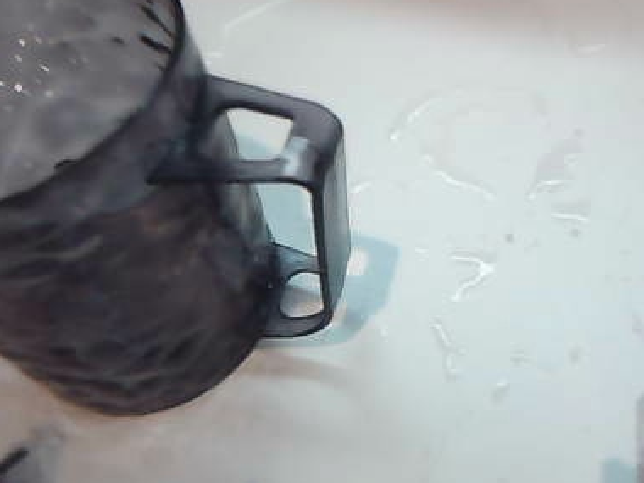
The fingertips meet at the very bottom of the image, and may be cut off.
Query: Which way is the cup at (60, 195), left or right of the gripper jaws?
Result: left
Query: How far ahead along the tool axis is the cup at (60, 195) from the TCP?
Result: 45 mm
